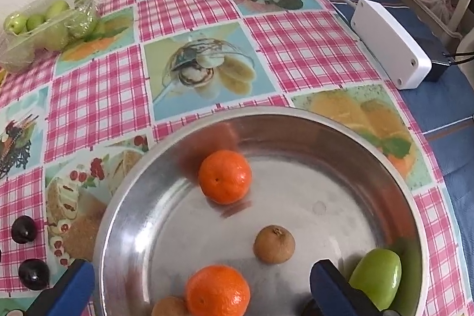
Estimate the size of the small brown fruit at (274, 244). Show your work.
Actual size ~ 2.7 cm
Edge pixels: (253, 244), (295, 244)
Size in the image = 295 - 253 = 42 px
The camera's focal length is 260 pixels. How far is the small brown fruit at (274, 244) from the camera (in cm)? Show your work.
Distance = focal length * actual size / size in the image = 260 * 2.7 / 42 = 16.7 cm
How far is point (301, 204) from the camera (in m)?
0.182
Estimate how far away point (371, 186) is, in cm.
16.1
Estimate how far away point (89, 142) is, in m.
0.227
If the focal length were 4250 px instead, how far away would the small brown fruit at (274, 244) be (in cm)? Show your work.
Distance = focal length * actual size / size in the image = 4250 * 2.7 / 42 = 273.2 cm
